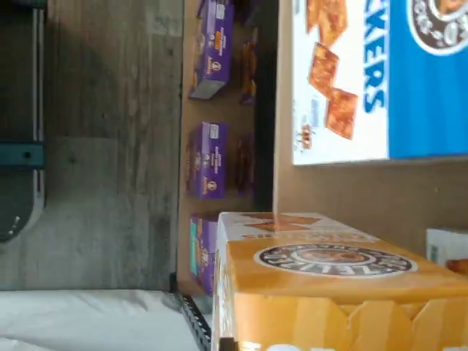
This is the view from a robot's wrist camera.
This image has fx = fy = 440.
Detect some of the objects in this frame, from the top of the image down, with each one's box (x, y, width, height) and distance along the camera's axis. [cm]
1. blue cracker box: [291, 0, 177, 165]; 23.7 cm
2. purple box: [189, 0, 45, 99]; 79.7 cm
3. purple box: [186, 122, 41, 77]; 79.3 cm
4. purple box: [190, 213, 29, 83]; 84.6 cm
5. white box: [426, 229, 42, 46]; 35.7 cm
6. white sheet: [0, 290, 198, 61]; 95.5 cm

